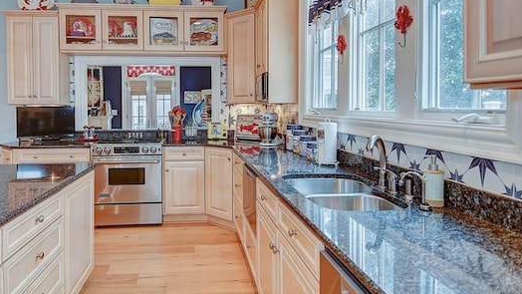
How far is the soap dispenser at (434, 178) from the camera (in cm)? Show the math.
Edges: (432, 155), (436, 208)
Actual size ≈ 21.3 cm
Apparent size = √((436 - 432)² + (208 - 155)²) = 53 px
Focal length ≈ 320 px
Depth = focal length × actual size / apparent size = 320 × 21.3 / 53 = 128.6 cm
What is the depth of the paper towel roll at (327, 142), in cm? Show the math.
Edges: (327, 119), (327, 165)
Actual size ≈ 30.9 cm
Apparent size = 165 - 119 = 46 px
Depth = focal length × actual size / apparent size = 320 × 30.9 / 46 = 215.0 cm
